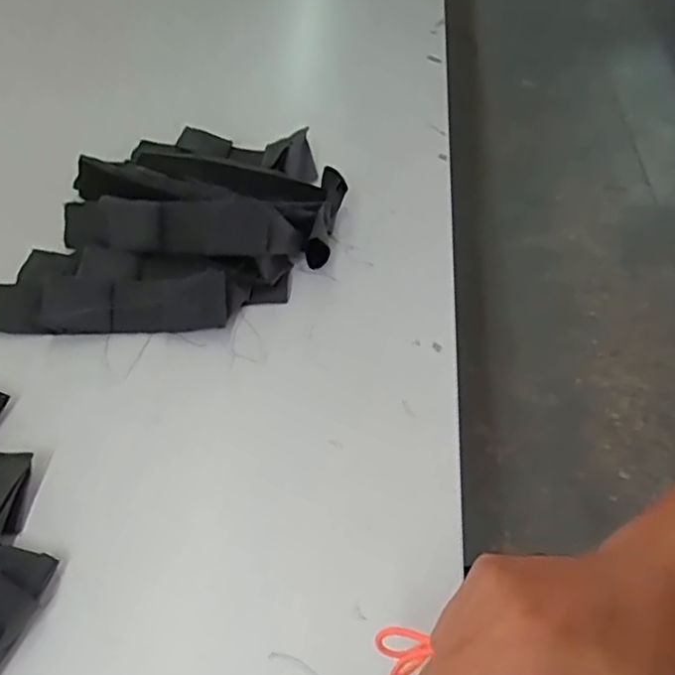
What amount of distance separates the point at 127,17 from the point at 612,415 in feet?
4.778

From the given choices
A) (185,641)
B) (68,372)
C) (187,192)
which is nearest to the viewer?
(185,641)

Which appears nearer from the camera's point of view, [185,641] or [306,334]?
[185,641]

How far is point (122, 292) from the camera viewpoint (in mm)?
522

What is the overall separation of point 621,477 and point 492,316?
0.452 m

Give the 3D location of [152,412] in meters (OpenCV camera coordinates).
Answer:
(-0.144, 0.058, 0.482)

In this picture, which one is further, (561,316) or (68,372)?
(561,316)

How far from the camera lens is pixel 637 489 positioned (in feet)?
4.148

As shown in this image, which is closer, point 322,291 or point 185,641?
point 185,641

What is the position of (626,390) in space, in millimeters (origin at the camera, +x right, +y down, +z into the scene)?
(672, 124, 1436)

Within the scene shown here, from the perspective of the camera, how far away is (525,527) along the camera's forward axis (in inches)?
47.68

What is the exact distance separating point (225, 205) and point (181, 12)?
1.147 meters

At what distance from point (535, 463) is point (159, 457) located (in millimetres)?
1026

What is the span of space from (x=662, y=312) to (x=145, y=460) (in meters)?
1.492

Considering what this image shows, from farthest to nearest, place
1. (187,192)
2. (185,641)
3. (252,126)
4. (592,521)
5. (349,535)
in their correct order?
(252,126) > (592,521) > (187,192) > (349,535) > (185,641)

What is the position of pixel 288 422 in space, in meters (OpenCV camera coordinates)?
(-0.038, 0.065, 0.475)

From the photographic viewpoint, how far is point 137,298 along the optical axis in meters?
0.520

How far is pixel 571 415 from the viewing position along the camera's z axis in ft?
4.550

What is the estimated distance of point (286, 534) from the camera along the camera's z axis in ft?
1.374

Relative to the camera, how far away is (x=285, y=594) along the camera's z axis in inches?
15.53

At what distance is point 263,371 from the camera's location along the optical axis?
499 millimetres

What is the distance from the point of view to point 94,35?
4.910 ft

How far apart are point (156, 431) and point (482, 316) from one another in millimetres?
1114
